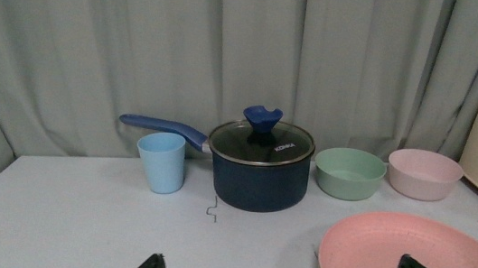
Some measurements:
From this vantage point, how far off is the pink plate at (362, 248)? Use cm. 47.5cm.
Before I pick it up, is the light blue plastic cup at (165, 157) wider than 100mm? No.
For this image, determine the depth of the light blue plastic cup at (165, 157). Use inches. 21.7in.
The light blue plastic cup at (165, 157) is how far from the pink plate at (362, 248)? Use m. 0.312m.
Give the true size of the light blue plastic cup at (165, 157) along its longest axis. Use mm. 101mm.
